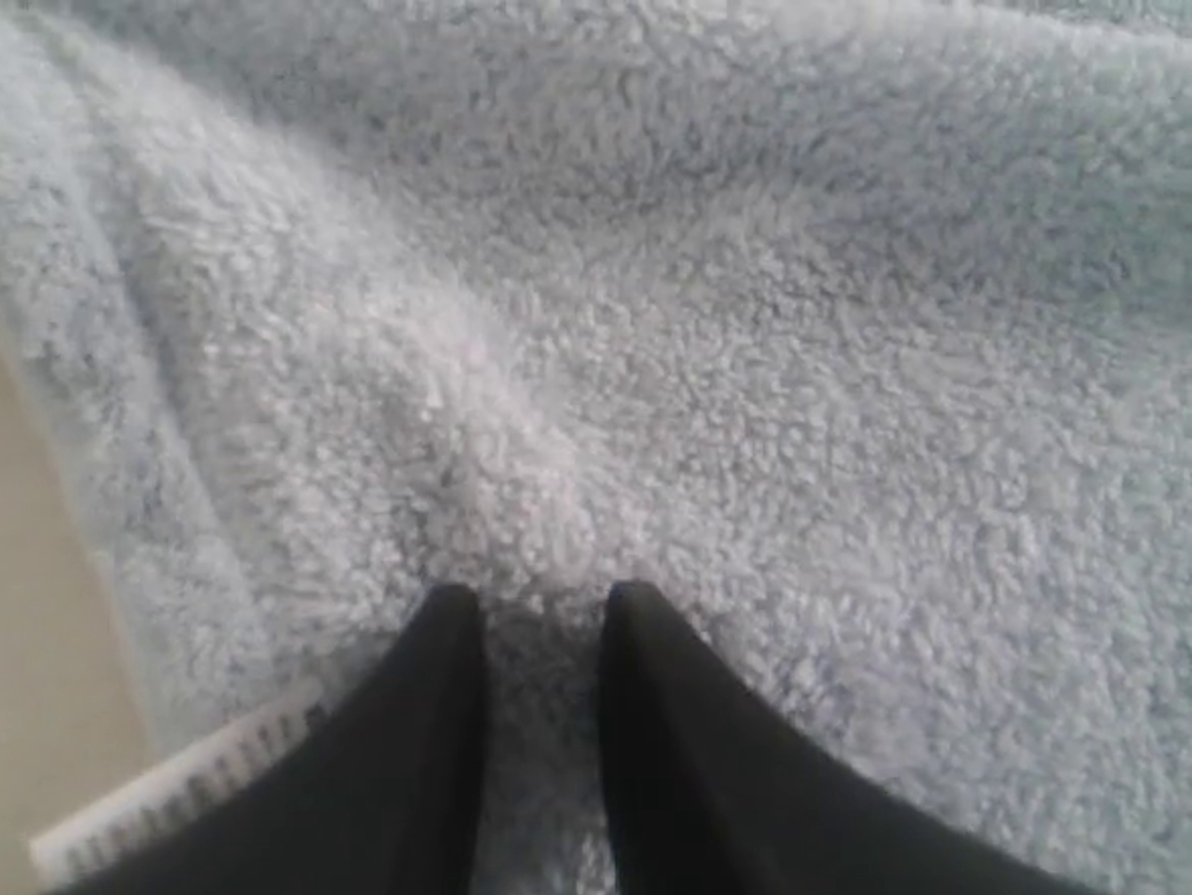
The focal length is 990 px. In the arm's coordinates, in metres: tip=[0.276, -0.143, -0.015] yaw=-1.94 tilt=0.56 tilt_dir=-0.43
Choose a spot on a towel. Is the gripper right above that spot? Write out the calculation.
Towel: pixel (772, 308)
Where the gripper would land: (549, 701)
Offset right in the picture ≈ 0.032 m
Offset up in the picture ≈ 0.055 m
Picture right, in the arm's axes = (cos(yaw), sin(yaw)) = (cos(-1.94), sin(-1.94)) = (-0.361, -0.933)
Picture up, in the arm's axes = (-sin(yaw), cos(yaw)) = (0.933, -0.361)
Move = offset right × picture right + offset up × picture up = 0.032 × (-0.361, -0.933) + 0.055 × (0.933, -0.361) = (0.040, -0.050) m
Goal = tip + move = (0.276, -0.143) + (0.040, -0.050) = (0.316, -0.193) m
Length of the move = √(0.040² + (-0.050)²) = 0.064 m
Lined up (within 0.02 m)? 0.064 ≥ 0.02, so no
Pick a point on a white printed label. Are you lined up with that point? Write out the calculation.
White printed label: pixel (209, 770)
Where the gripper would land: (549, 701)
Offset right in the picture ≈ -0.041 m
Offset up in the picture ≈ -0.007 m
Picture right, in the arm's axes = (cos(yaw), sin(yaw)) = (cos(-1.94), sin(-1.94)) = (-0.361, -0.933)
Picture up, in the arm's axes = (-sin(yaw), cos(yaw)) = (0.933, -0.361)
Move = offset right × picture right + offset up × picture up = -0.041 × (-0.361, -0.933) + (-0.007) × (0.933, -0.361) = (0.008, 0.041) m
Goal = tip + move = (0.276, -0.143) + (0.008, 0.041) = (0.284, -0.102) m
Length of the move = √(0.008² + 0.041²) = 0.042 m
Lined up (within 0.02 m)? 0.042 ≥ 0.02, so no
